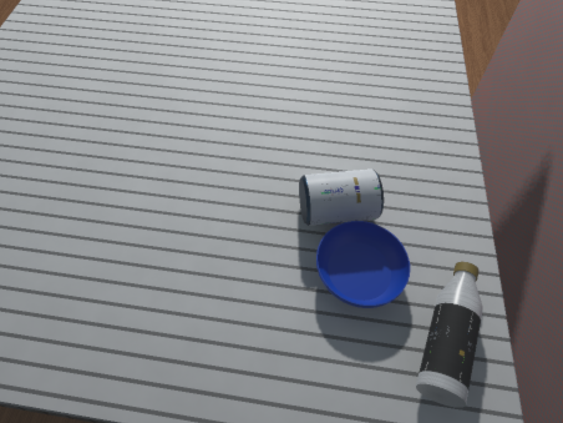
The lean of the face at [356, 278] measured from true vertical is 90 degrees.
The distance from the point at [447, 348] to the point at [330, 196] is 0.235 m.
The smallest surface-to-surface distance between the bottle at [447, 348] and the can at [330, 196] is 0.117 m.
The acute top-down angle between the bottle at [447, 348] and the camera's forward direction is 20 degrees.
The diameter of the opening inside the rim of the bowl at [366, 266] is 0.121 m.
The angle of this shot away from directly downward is 32 degrees.
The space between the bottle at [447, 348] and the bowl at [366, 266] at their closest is 0.041 m.
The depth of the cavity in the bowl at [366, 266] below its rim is 0.029 m.
